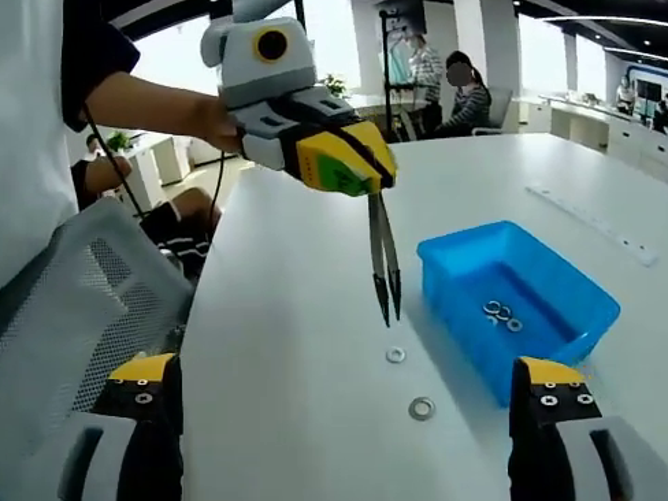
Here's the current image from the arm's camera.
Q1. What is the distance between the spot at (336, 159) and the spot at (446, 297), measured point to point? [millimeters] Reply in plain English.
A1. The direct distance between the spot at (336, 159) and the spot at (446, 297) works out to 155 millimeters.

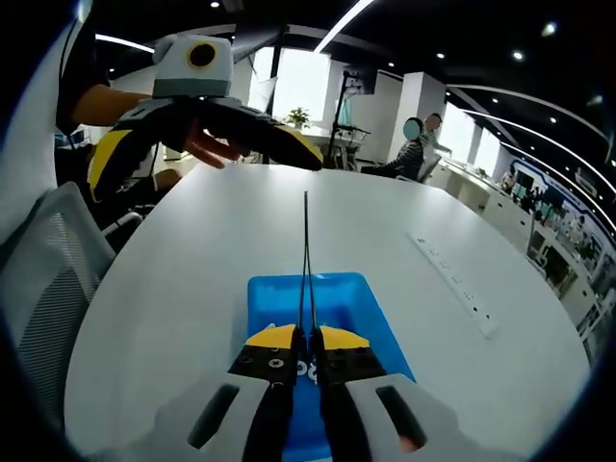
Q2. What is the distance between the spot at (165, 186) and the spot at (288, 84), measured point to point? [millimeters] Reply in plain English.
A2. The direct distance between the spot at (165, 186) and the spot at (288, 84) works out to 3688 millimeters.

